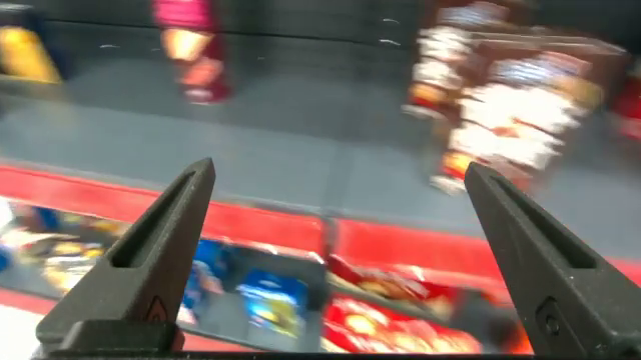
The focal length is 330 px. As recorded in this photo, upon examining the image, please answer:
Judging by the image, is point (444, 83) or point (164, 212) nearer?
point (164, 212)

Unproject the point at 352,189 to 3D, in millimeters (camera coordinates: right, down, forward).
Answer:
(34, 14, 359)

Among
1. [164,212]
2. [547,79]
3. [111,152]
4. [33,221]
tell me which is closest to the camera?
[164,212]

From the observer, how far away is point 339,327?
1.729ft

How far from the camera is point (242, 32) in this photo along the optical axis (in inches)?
21.18

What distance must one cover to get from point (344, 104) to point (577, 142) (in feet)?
0.989

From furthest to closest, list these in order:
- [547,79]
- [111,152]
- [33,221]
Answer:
[33,221] > [111,152] > [547,79]

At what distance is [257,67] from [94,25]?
1.032ft

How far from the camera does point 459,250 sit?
0.325 meters

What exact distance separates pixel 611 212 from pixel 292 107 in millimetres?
390

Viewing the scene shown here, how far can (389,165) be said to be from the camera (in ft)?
1.267

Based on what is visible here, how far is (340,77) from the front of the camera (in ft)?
1.684

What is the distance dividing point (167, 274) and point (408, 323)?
0.512 metres

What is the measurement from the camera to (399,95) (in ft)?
1.581

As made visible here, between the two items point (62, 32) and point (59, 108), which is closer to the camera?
point (59, 108)

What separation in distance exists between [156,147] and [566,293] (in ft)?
1.392

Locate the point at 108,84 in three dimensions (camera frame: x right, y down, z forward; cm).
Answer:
(-33.1, -14.4, 51.1)

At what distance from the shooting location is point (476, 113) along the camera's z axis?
317mm

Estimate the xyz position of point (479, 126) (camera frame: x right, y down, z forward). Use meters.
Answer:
(0.157, -0.050, 0.326)

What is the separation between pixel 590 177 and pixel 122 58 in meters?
0.711

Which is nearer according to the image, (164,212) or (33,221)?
(164,212)

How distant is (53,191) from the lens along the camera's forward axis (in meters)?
0.388

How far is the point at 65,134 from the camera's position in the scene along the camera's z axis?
16.69 inches
